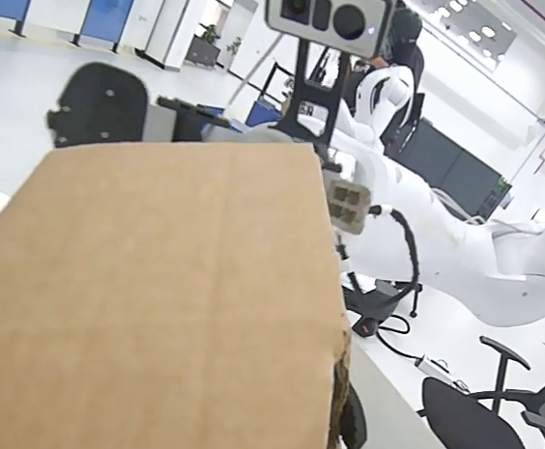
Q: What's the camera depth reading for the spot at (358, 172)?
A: around 437 mm
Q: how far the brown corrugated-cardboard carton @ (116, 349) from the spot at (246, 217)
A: around 44 mm
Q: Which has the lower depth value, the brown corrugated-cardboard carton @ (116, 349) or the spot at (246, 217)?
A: the brown corrugated-cardboard carton @ (116, 349)
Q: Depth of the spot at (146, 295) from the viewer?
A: around 94 mm
